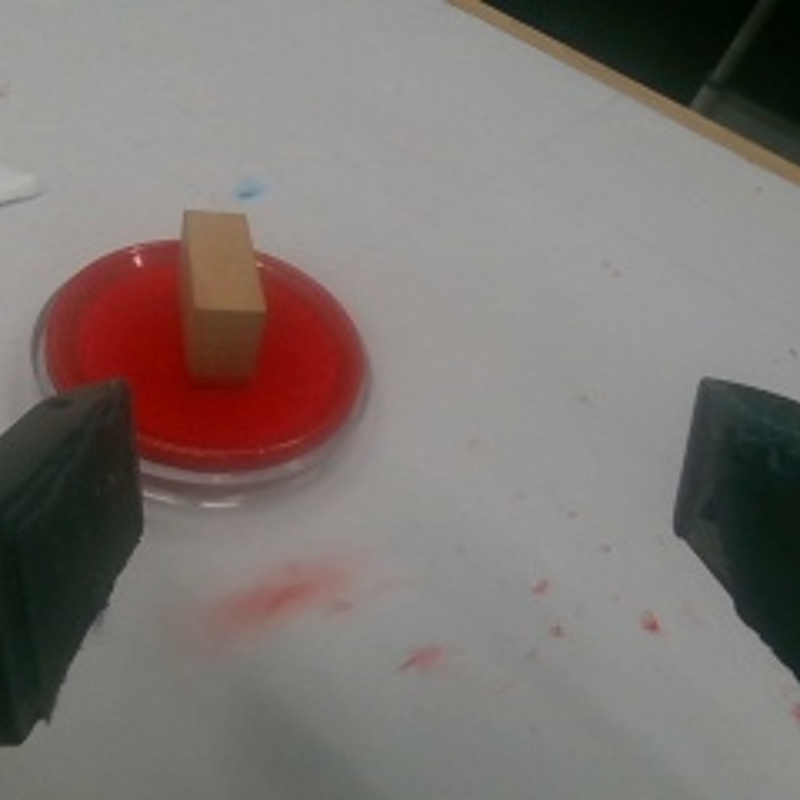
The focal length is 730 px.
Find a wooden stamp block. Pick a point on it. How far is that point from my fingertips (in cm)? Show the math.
Where the fingertips would meet: at (409, 442), depth ≈ 11.2 cm
Wooden stamp block: at (221, 298), depth ≈ 15.0 cm
Ahead = object depth - fingertip depth = 15.0 - 11.2 = 3.8 cm
Right of the fingertips ≈ -3.6 cm
Down from the fingertips ≈ -2.8 cm
Total distance = √(ahead² + right² + down²) = √(3.8² + (-3.6)² + (-2.8)²) = 5.9 cm
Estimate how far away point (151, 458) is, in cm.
15.2
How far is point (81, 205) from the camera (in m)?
0.221
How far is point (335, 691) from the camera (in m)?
0.140
